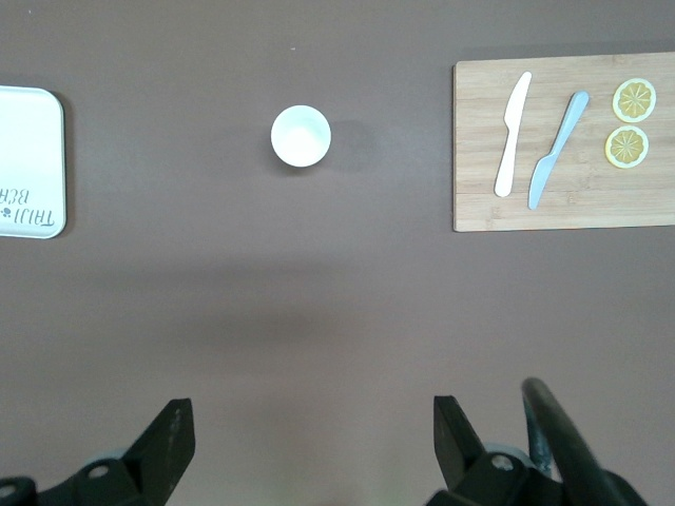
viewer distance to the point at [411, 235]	24.1 inches
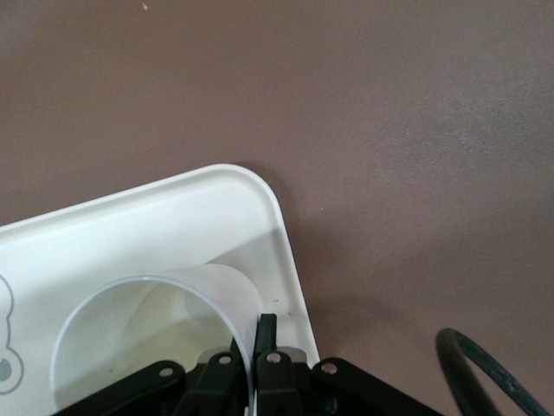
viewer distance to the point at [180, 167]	8.1 inches
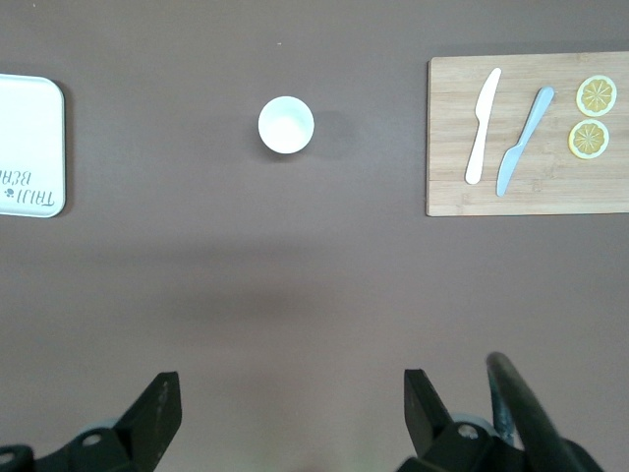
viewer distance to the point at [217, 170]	24.1 inches
